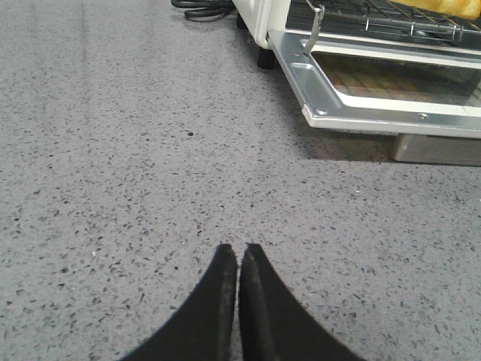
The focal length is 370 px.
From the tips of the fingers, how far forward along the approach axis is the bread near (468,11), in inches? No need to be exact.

Something like 11 inches.

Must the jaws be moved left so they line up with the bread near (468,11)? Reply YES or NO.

NO

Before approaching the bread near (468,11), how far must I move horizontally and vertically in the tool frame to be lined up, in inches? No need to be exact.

Shift 8 inches right and 3 inches up.

